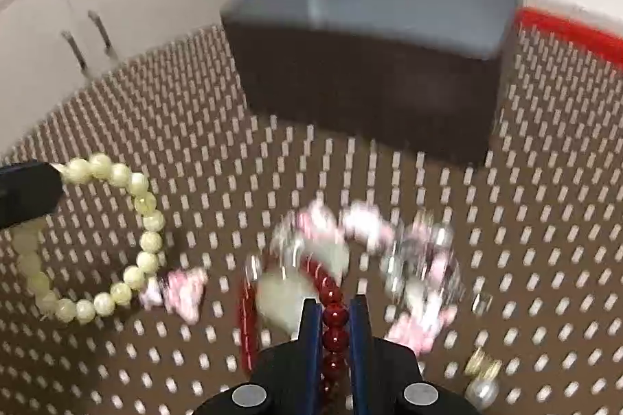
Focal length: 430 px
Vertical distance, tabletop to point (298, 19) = 0.069 meters
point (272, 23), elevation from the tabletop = 0.066 meters
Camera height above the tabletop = 0.153 meters
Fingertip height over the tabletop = 0.030 meters
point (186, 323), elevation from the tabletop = 0.000 meters
